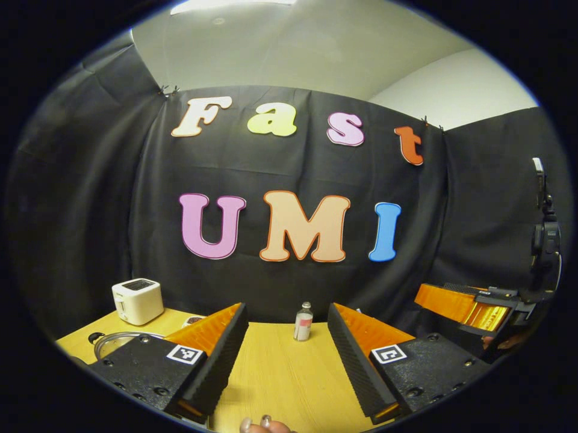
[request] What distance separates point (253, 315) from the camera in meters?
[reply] 0.703
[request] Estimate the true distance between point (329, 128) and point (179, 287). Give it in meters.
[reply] 1.060
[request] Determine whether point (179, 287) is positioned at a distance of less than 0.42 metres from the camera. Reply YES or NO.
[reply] NO
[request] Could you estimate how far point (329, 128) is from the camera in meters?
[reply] 0.793
